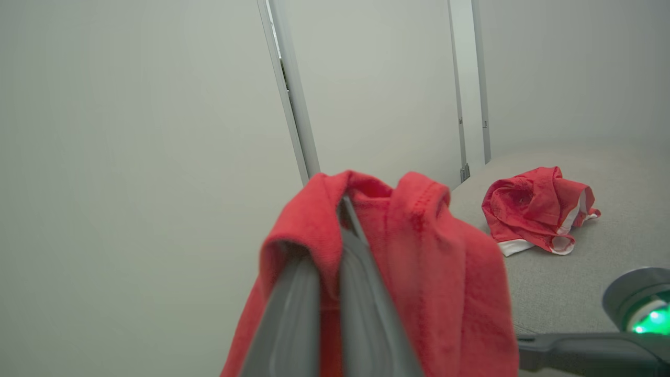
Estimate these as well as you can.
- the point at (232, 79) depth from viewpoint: 59 centimeters
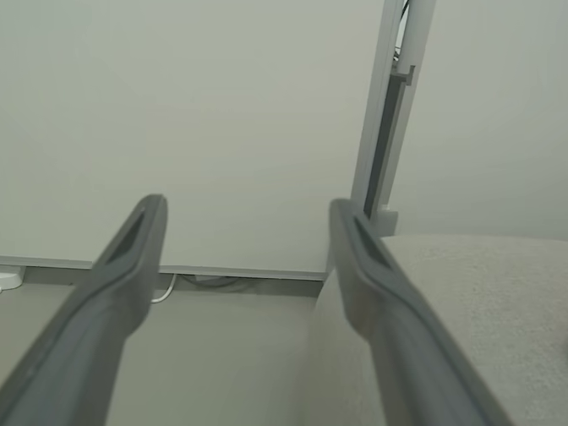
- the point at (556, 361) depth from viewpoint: 32 centimeters
